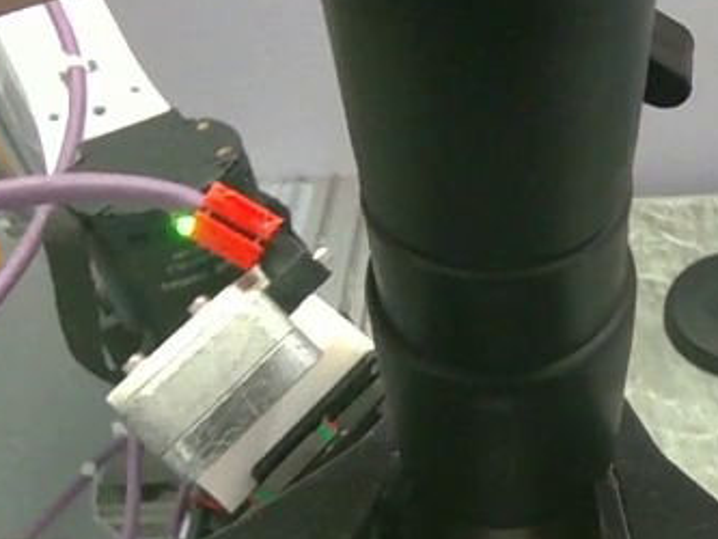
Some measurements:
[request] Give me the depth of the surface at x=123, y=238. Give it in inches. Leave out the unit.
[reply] 11.6
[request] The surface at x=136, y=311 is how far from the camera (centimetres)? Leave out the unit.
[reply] 30.7
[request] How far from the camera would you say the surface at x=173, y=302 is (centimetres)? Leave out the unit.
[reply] 30.3
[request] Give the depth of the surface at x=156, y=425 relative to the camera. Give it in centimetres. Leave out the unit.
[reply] 22.3
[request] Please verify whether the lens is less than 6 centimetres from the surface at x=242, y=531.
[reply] No
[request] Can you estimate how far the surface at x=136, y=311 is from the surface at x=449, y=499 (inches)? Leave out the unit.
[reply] 8.5
